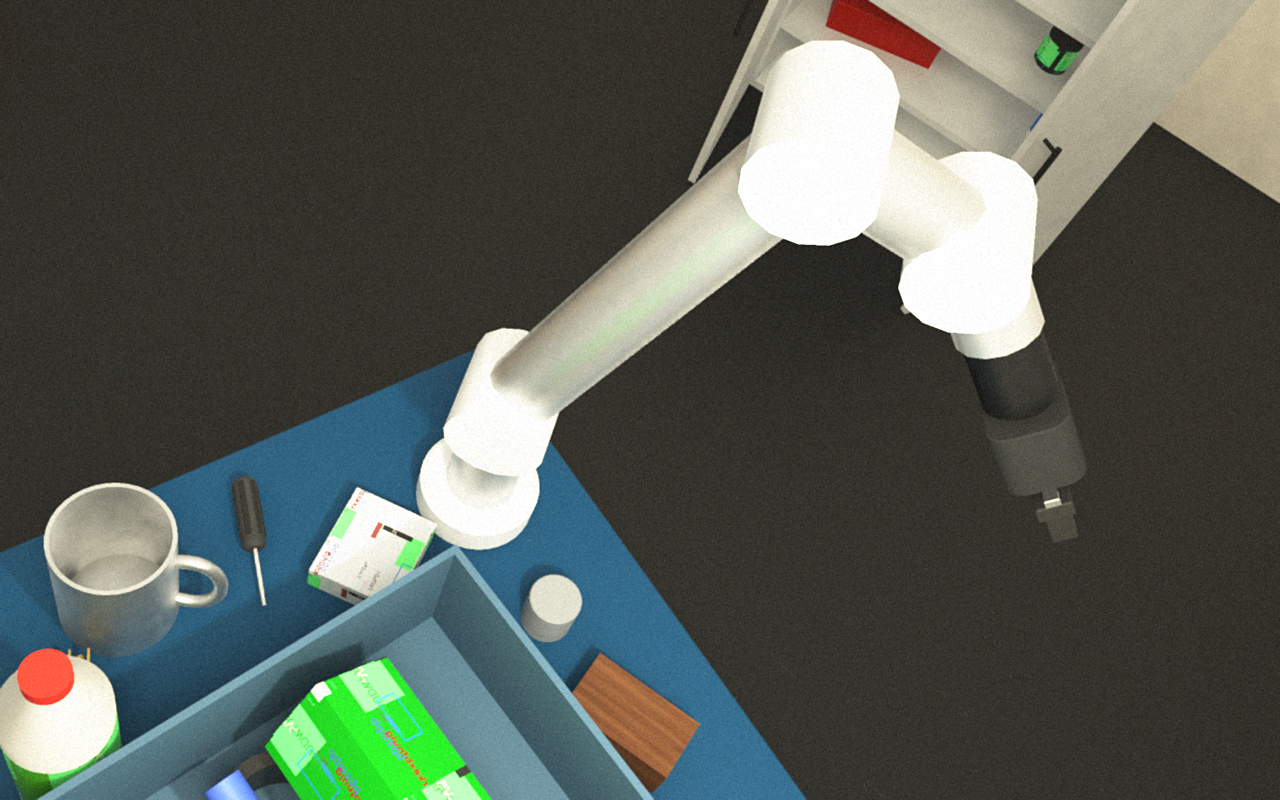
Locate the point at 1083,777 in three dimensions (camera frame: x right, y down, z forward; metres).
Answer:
(0.690, 0.587, 2.037)

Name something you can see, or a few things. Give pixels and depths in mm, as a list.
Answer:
- box (370,548): 1051 mm
- mug (118,557): 1015 mm

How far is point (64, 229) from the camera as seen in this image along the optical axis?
6.765 feet

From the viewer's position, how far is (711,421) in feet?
7.241

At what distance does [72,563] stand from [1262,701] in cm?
195.9

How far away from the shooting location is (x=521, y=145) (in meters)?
2.425

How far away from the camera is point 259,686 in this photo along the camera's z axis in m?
0.902

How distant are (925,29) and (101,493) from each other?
1.878m

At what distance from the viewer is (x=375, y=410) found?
3.778 feet

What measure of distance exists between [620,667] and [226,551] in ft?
1.075

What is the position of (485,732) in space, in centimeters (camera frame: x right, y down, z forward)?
(-12.1, 25.9, 102.1)

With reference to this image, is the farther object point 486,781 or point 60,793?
point 486,781

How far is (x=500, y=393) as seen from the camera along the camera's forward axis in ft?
3.149

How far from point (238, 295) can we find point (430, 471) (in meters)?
1.117

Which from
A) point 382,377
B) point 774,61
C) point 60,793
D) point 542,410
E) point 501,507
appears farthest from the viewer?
point 774,61

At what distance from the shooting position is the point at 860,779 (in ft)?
6.341

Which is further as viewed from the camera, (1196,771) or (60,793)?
(1196,771)

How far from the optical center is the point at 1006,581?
7.209 ft
